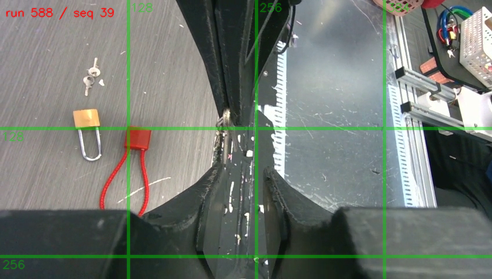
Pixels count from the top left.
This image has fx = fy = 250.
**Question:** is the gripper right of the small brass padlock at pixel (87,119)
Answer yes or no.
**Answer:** Yes

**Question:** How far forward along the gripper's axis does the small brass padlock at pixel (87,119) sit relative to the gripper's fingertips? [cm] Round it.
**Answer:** About 16 cm

